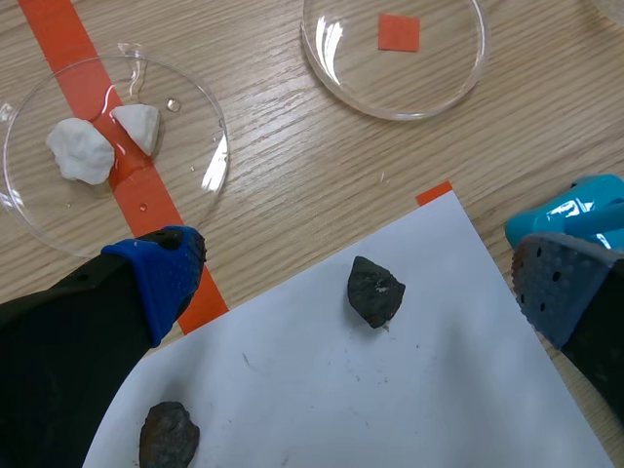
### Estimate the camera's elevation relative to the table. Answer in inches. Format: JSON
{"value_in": 6.5}

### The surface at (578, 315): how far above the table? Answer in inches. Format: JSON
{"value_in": 3.3}

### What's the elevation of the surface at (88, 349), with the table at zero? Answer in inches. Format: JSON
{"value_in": 3.3}

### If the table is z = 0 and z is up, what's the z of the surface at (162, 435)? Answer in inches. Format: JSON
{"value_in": 0.7}

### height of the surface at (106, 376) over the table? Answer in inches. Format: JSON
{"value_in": 3.0}

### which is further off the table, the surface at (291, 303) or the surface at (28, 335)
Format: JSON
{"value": "surface at (28, 335)"}

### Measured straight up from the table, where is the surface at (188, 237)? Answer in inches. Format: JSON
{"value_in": 2.4}

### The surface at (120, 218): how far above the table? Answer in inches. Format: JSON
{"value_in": 0.0}

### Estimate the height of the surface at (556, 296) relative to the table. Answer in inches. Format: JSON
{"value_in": 3.1}

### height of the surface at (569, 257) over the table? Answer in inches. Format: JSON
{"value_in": 3.3}

